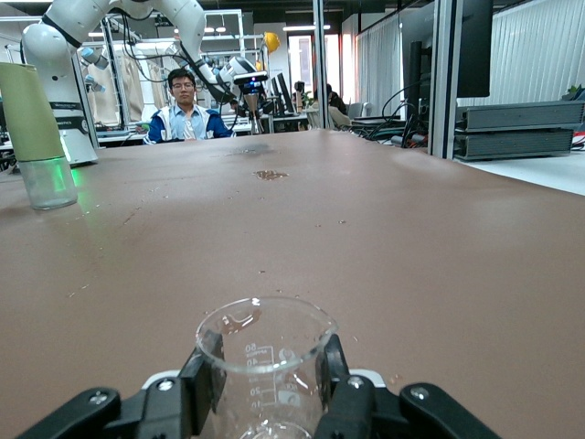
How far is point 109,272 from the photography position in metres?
0.346

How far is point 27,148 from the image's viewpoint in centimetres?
57.1

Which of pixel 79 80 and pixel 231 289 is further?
pixel 79 80

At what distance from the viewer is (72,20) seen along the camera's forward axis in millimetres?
1017

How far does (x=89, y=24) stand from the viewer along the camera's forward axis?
40.98 inches

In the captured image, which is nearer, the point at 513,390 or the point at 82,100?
the point at 513,390

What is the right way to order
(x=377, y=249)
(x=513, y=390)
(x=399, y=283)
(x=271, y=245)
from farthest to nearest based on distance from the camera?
(x=271, y=245), (x=377, y=249), (x=399, y=283), (x=513, y=390)

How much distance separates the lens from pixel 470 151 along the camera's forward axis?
0.823 m

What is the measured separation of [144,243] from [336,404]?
0.369m

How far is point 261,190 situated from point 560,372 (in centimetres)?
50.9

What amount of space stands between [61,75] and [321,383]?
1.220m

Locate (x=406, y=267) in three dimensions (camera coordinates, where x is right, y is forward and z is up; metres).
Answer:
(0.100, 0.316, -0.042)

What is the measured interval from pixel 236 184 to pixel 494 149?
60.0 cm

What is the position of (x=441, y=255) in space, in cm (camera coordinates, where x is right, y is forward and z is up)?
(13.8, 33.3, -3.3)

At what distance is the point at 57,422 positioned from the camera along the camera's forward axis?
0.096 metres

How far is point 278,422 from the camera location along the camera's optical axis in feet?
0.433

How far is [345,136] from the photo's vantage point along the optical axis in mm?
1450
